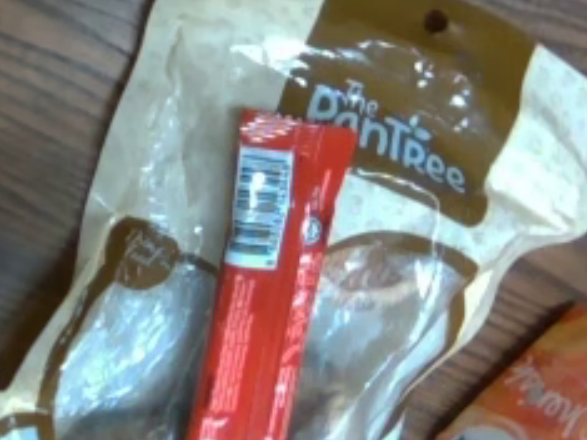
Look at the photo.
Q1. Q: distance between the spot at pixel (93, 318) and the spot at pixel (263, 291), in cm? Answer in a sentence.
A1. The distance is about 5.2cm.

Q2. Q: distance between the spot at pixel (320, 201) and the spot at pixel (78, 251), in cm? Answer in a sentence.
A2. The distance is about 7.5cm.

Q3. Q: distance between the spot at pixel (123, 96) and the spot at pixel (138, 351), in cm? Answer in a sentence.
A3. The distance is about 7.6cm.

